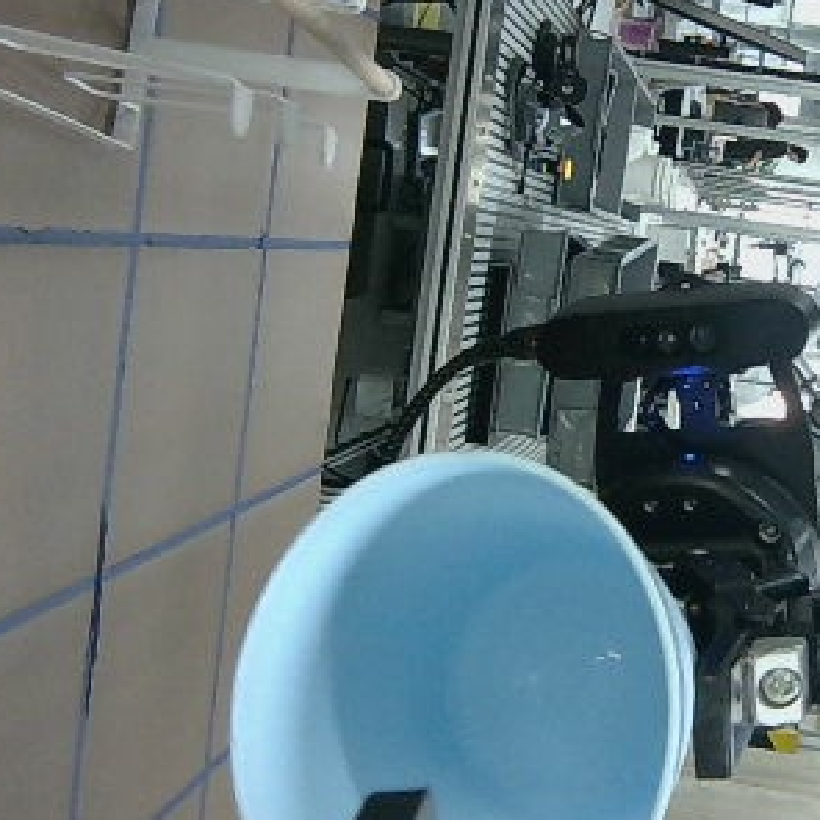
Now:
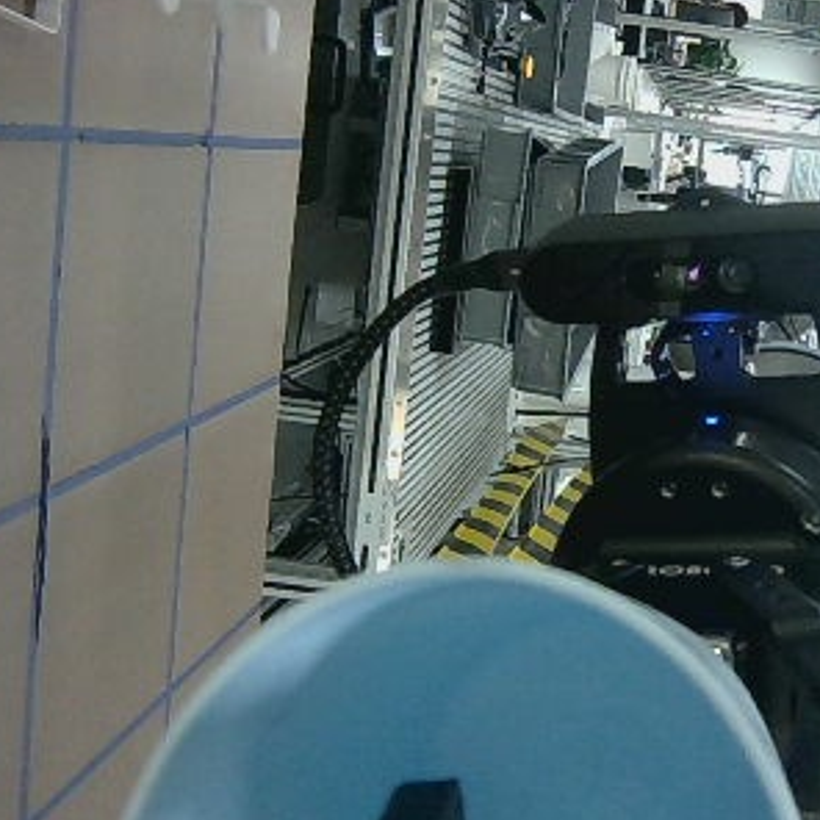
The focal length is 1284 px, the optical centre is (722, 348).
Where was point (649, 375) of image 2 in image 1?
moved
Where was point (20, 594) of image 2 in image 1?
[75, 671]
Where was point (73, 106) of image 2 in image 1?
[143, 214]
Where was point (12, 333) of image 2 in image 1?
[80, 424]
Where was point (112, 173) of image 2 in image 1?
[175, 275]
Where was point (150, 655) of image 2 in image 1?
[192, 734]
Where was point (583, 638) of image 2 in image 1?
moved
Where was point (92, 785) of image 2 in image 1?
out of view
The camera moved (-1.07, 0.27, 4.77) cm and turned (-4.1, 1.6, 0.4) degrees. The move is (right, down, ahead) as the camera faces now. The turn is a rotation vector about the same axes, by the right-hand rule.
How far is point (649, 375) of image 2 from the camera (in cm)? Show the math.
In image 1: it moved, so can't triangulate
Depth by eye ≈ 32.9 cm
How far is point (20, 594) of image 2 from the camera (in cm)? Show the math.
In image 1: (75, 671)
Lens distortion: small
Without the rotation = (75, 671) rotated by (4.1, -1.6, -0.4) degrees = (42, 583)
Disparity in x = 42 - 20 = 22 px
Pixels from centre = 42 - 722 = -680 px
Depth = (focal length × move right - pixels from centre × move ahead) / disparity = (1284 × (-1.07) - (-680) × 4.77) / 22 = (-1373.88 - (-3243.6)) / 22 = 1869.72 / 22 = 85.0 cm
